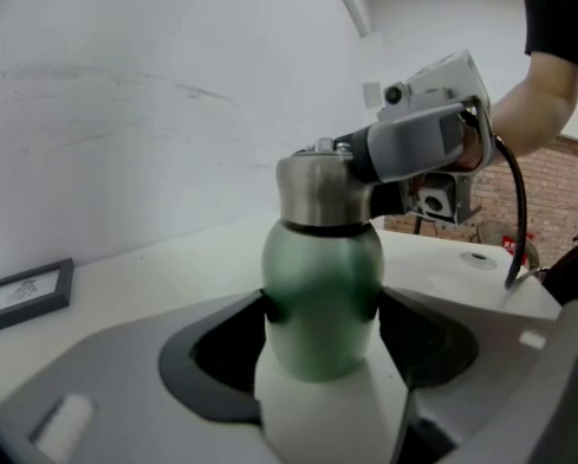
How far does the camera sit from the surface at (320, 256), in inches? Number only.
3.4

Measure the surface at (196, 178) to the surface at (349, 101), straight line. (in inches) Number only.
40.1

Let me know the depth of the surface at (349, 101). (in inches) Number only.
34.0

